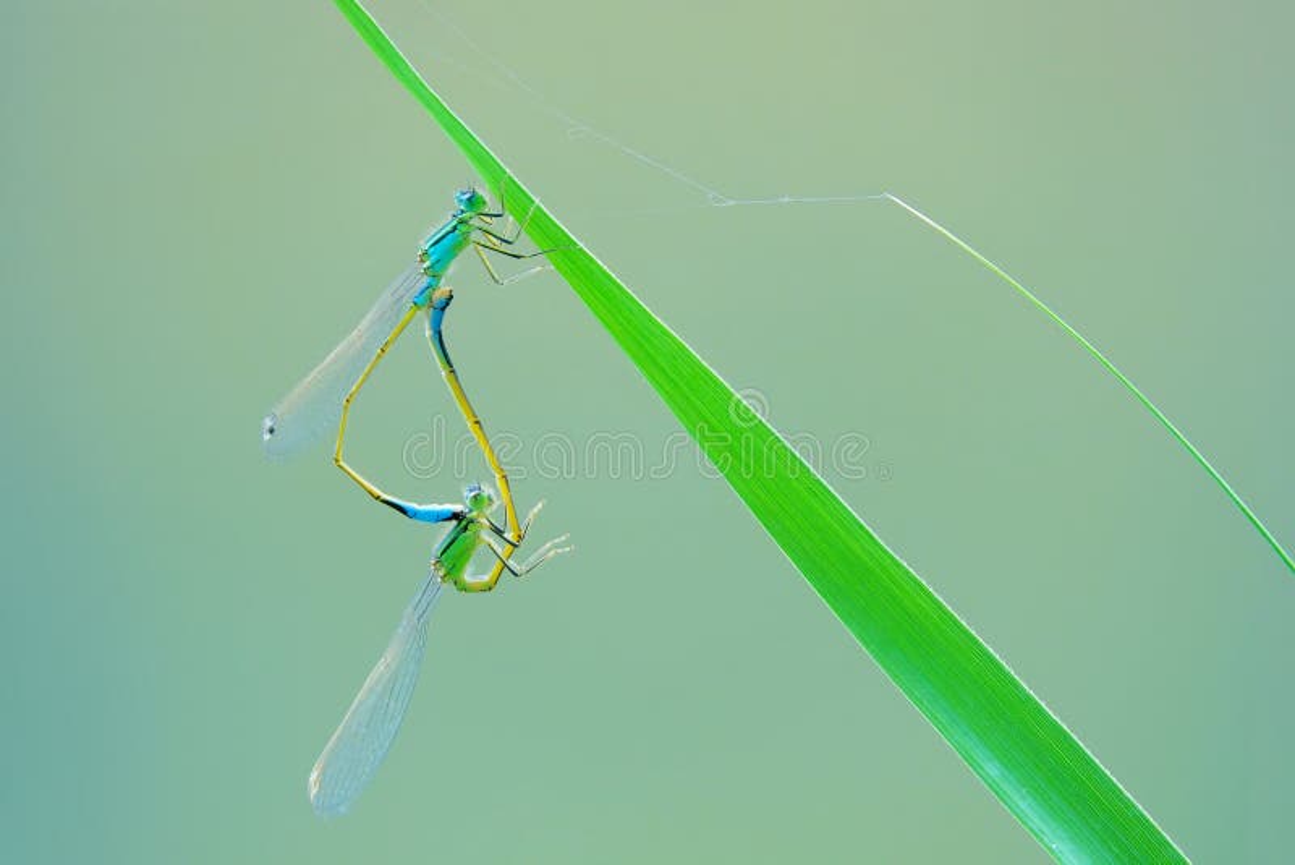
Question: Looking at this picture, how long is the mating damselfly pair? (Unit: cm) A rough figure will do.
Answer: 4 cm

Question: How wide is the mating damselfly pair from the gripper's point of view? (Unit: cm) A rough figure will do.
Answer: 2 cm

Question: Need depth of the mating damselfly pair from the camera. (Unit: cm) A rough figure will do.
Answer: 10 cm

